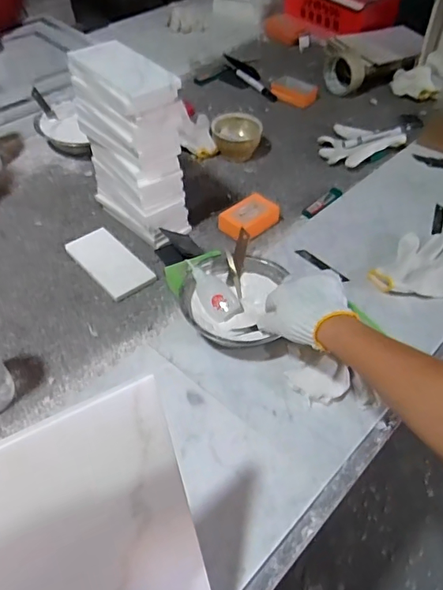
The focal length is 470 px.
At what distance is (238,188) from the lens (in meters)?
0.924

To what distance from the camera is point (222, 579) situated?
0.444 meters

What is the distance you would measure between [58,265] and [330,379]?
45.9cm

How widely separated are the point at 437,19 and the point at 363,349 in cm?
113.2

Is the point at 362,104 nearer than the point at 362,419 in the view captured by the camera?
No

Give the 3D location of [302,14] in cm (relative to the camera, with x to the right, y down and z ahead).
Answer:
(23.2, -76.9, 141.7)

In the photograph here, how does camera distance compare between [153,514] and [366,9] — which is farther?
[366,9]

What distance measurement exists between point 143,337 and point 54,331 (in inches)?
5.00

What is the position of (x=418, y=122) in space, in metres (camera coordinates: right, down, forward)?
(0.463, -0.394, 1.139)

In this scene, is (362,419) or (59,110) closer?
(362,419)

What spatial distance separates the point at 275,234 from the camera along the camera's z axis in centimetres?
83.4

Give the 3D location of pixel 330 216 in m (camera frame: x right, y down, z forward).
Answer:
(0.198, -0.135, 0.860)

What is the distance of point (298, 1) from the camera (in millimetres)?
1406

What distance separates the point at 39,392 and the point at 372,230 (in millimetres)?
590

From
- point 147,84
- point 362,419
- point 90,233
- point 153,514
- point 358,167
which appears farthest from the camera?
point 358,167

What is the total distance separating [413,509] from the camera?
125.9 cm

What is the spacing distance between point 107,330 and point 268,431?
27.6 centimetres

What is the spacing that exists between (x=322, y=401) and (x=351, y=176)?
21.40 inches

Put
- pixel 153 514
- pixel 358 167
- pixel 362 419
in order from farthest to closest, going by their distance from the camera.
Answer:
pixel 358 167 → pixel 362 419 → pixel 153 514

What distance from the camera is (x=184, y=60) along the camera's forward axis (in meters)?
1.309

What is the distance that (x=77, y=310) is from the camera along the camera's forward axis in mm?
702

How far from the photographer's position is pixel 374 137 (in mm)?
1041

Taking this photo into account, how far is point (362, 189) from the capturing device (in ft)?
3.037
